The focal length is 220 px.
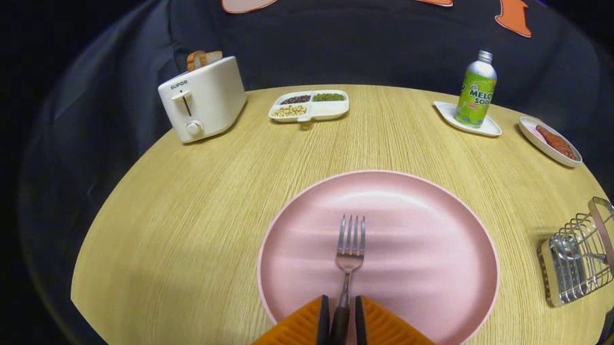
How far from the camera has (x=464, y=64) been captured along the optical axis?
48.6 centimetres

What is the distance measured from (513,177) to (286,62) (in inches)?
28.60

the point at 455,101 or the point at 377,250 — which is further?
the point at 455,101

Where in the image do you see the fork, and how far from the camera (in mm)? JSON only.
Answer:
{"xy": [349, 249], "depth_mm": 177}

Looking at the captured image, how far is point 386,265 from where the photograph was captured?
0.523ft

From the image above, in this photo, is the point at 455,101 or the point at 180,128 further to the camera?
the point at 455,101

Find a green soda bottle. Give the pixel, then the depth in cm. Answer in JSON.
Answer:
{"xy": [477, 89], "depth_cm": 29.0}

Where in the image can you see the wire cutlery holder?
[581, 262]

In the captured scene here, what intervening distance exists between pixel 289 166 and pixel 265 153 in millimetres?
60

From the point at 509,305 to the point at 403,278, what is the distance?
114 millimetres

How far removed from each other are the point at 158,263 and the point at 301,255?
17.1 cm

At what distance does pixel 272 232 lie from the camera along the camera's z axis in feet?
0.58

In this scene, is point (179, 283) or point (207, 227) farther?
point (207, 227)

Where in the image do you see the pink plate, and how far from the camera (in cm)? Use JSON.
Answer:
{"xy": [432, 255], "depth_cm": 15.8}

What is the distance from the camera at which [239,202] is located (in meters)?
0.25

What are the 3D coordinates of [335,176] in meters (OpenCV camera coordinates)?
(0.028, 0.005, 0.223)

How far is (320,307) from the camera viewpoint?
11.2 centimetres

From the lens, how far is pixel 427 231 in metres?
0.18

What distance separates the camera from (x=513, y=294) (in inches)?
4.03

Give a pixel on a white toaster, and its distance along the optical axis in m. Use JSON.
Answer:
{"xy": [202, 99], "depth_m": 0.358}

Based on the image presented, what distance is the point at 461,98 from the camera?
1.112 feet

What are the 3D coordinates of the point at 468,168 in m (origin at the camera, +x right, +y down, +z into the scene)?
(0.227, -0.018, 0.259)

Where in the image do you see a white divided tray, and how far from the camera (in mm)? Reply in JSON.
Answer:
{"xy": [309, 105], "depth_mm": 431}
